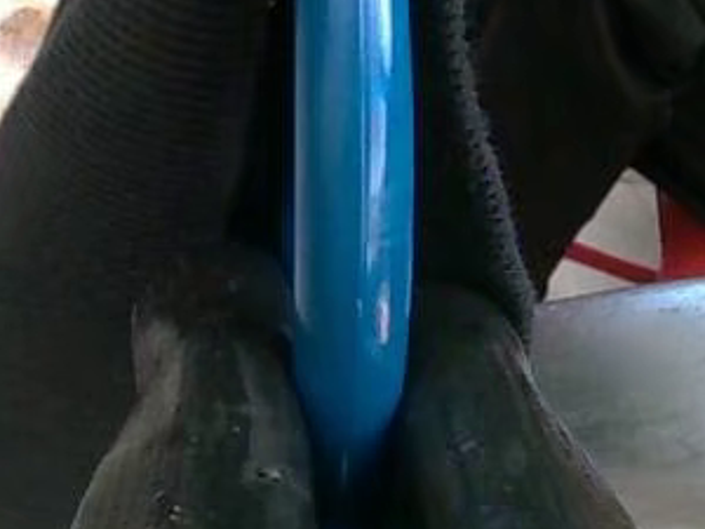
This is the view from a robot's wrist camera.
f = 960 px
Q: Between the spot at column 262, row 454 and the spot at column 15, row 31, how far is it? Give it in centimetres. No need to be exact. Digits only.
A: 101
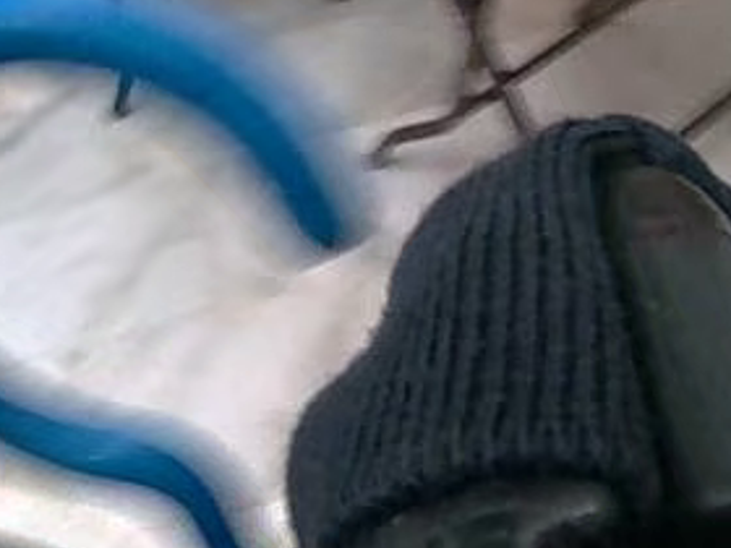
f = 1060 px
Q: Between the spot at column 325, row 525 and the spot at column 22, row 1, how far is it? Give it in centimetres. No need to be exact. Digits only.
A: 4
